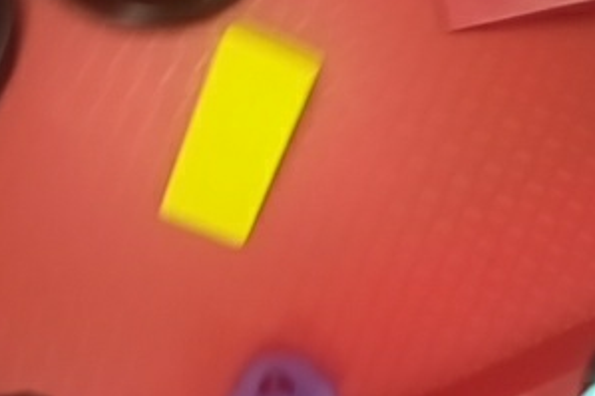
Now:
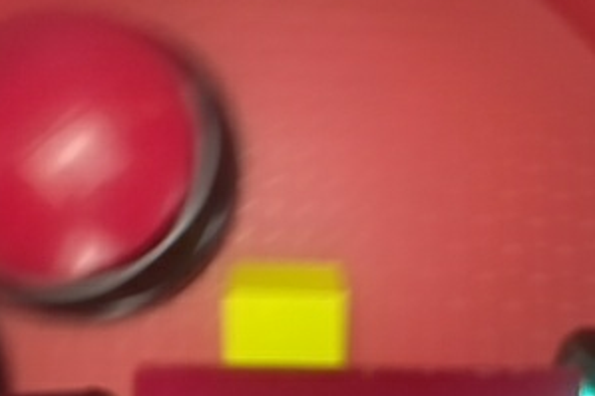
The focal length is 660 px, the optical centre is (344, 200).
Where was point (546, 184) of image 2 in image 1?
[520, 66]
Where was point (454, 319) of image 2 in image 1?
[398, 141]
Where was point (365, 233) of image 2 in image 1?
[355, 43]
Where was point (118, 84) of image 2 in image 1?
out of view
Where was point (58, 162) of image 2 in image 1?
out of view
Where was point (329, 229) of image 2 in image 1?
[327, 28]
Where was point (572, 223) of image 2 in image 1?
[527, 107]
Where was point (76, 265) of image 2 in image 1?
out of view
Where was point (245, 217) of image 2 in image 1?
out of view
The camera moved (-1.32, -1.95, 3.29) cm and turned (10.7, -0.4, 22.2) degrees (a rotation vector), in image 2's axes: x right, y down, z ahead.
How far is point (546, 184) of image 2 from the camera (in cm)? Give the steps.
Same point in image 1: (520, 66)
Lens distortion: small
Without the rotation = (520, 66) rotated by (-10.7, 0.4, -22.2) degrees = (481, 132)
Disparity in x = 481 − 546 = -65 px
Pixels from centre = 481 − 344 = 137 px
Depth = (focal length × move right − pixels from centre × move ahead) ÷ disparity = (660 × (-1.32) − 137 × 3.29) ÷ (-65) = (-871.2 − 450.73) ÷ (-65) = -1321.93 ÷ (-65) = 20.3 cm
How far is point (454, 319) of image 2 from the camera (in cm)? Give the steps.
Same point in image 1: (398, 141)
Lens distortion: small
Without the rotation = (398, 141) rotated by (-10.7, 0.4, -22.2) degrees = (400, 245)
Disparity in y = 245 − 319 = -74 px
Pixels from centre = 245 − 200 = 45 px
Depth = (focal length × move down − pixels from centre × move ahead) ÷ disparity = (660 × (-1.95) − 45 × 3.29) ÷ (-74) = (-1287 − 148.05) ÷ (-74) = -1435.05 ÷ (-74) = 19.4 cm
